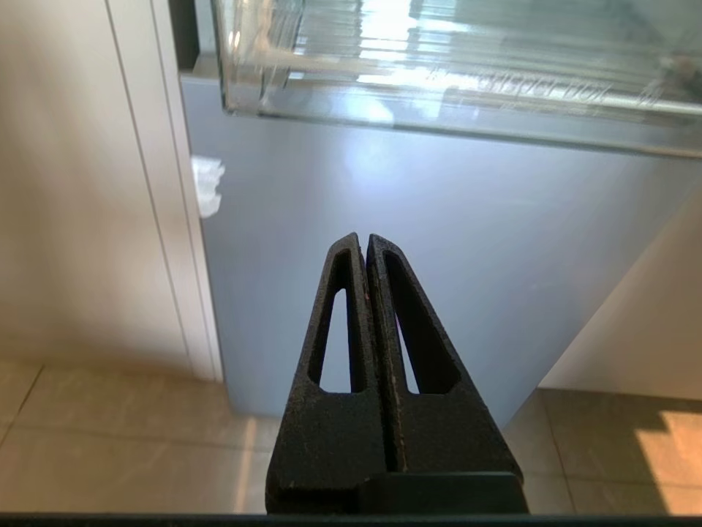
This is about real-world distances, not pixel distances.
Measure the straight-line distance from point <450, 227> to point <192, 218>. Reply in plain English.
The real-world distance between point <450, 227> and point <192, 218> is approximately 40.7 centimeters.
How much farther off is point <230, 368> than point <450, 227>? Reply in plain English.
Along the optical axis, point <230, 368> is offset behind point <450, 227> by 27.7 centimeters.
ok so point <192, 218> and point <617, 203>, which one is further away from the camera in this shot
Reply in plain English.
Of point <192, 218> and point <617, 203>, the one with the larger depth is point <192, 218>.
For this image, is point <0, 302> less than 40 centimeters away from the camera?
No
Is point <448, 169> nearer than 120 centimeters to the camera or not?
Yes
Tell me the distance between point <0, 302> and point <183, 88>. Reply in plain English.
The actual distance between point <0, 302> and point <183, 88> is close to 73.5 centimeters.
